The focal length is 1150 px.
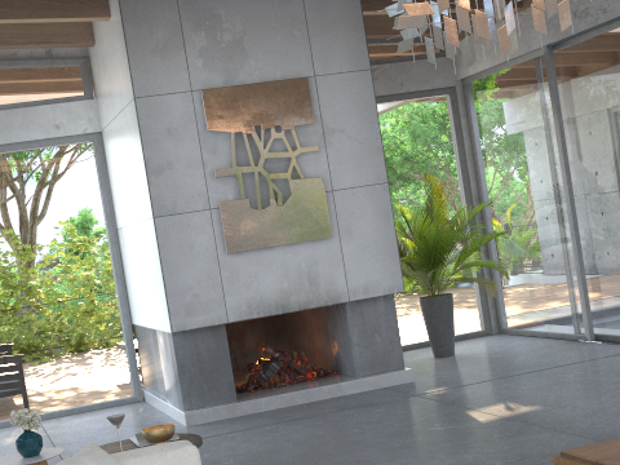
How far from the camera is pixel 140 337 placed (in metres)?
11.0

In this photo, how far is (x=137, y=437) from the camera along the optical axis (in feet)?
20.1

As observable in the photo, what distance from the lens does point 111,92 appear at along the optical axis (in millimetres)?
10194

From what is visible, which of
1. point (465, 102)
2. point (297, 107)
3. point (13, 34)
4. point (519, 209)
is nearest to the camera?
point (297, 107)

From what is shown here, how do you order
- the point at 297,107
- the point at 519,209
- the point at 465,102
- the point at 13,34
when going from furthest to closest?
the point at 465,102, the point at 519,209, the point at 13,34, the point at 297,107

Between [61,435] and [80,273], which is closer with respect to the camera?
[61,435]

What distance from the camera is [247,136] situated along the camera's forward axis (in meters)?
9.41

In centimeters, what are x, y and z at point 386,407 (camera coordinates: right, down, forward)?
(58, 133, 868)

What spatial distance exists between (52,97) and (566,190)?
16.3 ft

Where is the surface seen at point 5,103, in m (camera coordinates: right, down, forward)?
(-2.93, -1.24, 10.95)

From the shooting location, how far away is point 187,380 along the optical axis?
934cm

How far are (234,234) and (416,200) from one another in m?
3.37

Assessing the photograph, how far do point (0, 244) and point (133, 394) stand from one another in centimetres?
195

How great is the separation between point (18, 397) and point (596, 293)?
18.1ft

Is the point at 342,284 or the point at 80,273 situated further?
the point at 80,273

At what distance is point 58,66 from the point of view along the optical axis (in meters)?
11.1

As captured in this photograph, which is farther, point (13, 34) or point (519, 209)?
point (519, 209)

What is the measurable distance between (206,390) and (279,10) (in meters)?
3.20

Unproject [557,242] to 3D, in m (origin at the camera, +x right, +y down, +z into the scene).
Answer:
(2.33, 0.10, 10.94)

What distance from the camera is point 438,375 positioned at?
32.7 feet

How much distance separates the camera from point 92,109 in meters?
11.1

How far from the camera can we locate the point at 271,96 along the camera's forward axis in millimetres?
9476

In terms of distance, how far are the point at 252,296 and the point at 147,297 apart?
1.15 m
